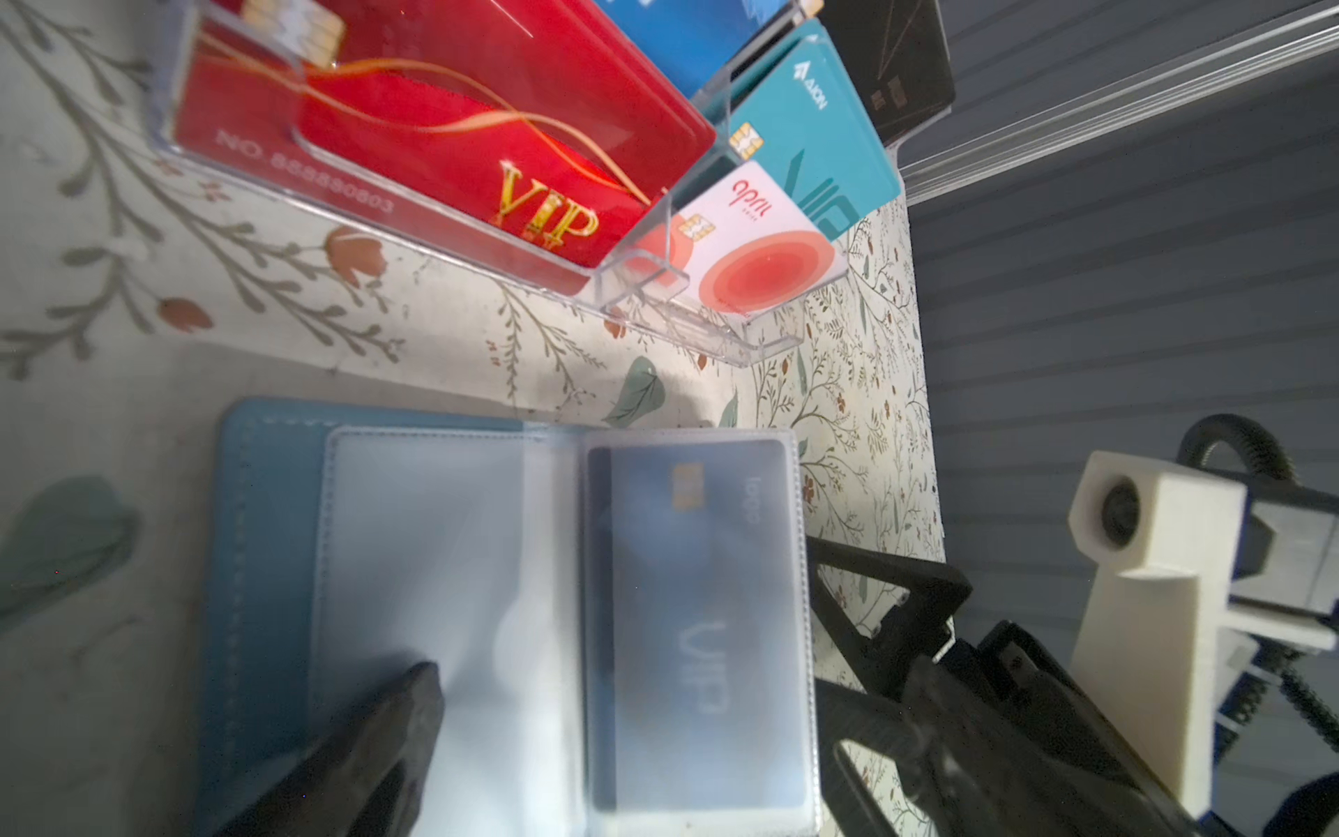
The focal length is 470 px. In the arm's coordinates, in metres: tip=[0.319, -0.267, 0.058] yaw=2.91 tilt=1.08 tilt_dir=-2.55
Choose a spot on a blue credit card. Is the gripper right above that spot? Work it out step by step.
Blue credit card: pixel (694, 678)
Going straight down, the gripper lands at: (551, 664)
Offset right in the image ≈ 0.022 m
Offset up in the image ≈ -0.003 m
Image right, in the arm's axes = (cos(yaw), sin(yaw)) = (cos(2.91), sin(2.91)) = (-0.973, 0.230)
Image up, in the arm's axes = (-sin(yaw), cos(yaw)) = (-0.230, -0.973)
Move = offset right × image right + offset up × image up = 0.022 × (-0.973, 0.230) + (-0.003) × (-0.230, -0.973) = (-0.021, 0.008) m
Target = tip + move = (0.319, -0.267) + (-0.021, 0.008) = (0.298, -0.259) m
Length of the move = √((-0.021)² + 0.008²) = 0.022 m
Lined up (within 0.02 m)? 0.022 ≥ 0.02, so no
